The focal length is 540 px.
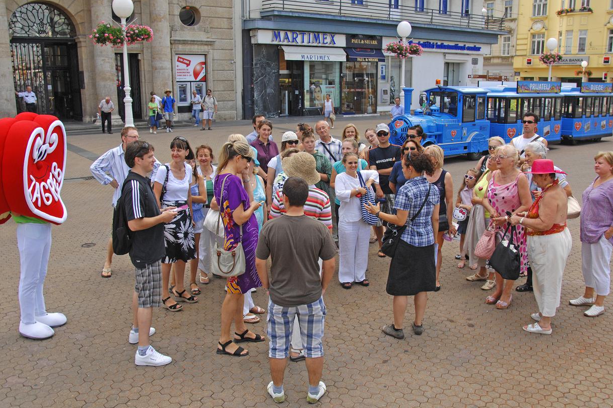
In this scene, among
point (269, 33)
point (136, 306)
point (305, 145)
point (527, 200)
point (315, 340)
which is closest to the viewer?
point (315, 340)

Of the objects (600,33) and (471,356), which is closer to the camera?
(471,356)

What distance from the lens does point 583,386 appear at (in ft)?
14.3

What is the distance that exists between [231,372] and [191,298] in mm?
1661

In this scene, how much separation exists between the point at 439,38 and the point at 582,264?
3216 cm

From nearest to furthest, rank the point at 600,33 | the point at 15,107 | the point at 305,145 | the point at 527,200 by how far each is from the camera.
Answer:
the point at 527,200 < the point at 305,145 < the point at 15,107 < the point at 600,33

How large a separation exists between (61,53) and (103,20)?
3519mm

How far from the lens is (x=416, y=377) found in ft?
14.8

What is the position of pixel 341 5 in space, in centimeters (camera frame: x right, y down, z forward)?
(195, -1119, 3028)

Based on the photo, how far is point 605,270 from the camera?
5.56 m

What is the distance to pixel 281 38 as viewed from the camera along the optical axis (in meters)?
28.0

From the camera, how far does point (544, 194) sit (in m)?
5.08

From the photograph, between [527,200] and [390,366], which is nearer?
[390,366]

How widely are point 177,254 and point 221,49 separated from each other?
74.3 feet

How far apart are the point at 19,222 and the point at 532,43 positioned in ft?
195

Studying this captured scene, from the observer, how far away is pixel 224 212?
15.1ft

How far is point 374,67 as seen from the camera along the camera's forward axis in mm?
32733

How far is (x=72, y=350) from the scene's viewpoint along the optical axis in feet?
16.2

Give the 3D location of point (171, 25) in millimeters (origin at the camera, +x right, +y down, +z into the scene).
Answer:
(-6243, -8268, 24890)

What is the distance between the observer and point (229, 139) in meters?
5.22

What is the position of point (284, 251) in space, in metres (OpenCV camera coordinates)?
(-0.16, 0.34, 3.85)

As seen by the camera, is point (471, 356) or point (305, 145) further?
point (305, 145)

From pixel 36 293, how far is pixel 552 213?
16.3 ft
